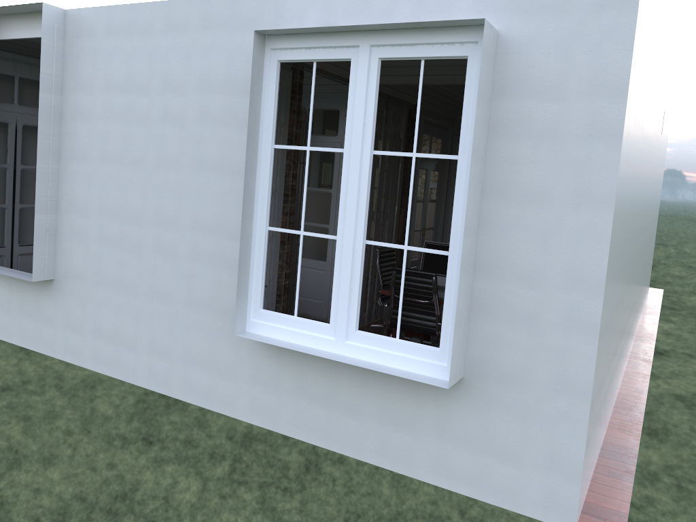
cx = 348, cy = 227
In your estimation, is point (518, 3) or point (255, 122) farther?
point (255, 122)

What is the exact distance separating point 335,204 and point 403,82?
5.81 feet

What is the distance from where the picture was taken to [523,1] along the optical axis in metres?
3.29

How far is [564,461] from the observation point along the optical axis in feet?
10.7

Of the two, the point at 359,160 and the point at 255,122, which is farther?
the point at 255,122

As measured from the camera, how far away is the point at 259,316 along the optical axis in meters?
4.07

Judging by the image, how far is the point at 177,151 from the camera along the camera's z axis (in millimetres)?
4540

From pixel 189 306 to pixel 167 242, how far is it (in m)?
0.52

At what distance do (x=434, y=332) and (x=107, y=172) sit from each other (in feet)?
10.2

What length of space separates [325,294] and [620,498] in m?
4.24

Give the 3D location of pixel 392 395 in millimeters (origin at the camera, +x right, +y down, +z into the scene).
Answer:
(277, 1046, 3749)

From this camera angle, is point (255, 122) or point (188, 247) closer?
point (255, 122)

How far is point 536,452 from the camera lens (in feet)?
10.9

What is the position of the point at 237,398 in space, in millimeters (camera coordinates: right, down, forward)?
(-798, 1237, 4347)

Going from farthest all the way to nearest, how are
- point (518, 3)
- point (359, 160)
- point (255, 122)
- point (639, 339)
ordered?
1. point (639, 339)
2. point (255, 122)
3. point (359, 160)
4. point (518, 3)

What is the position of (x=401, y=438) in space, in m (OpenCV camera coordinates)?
(0.33, 1.31, 3.73)

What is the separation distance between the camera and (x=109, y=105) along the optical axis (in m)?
4.88

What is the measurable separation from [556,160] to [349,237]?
1280mm

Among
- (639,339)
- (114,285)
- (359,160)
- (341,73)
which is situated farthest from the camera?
(639,339)

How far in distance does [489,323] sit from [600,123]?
1241mm

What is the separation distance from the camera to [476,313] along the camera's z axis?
3.48 metres

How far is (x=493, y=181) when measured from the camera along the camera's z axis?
11.2 feet

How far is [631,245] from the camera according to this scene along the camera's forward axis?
15.9 feet
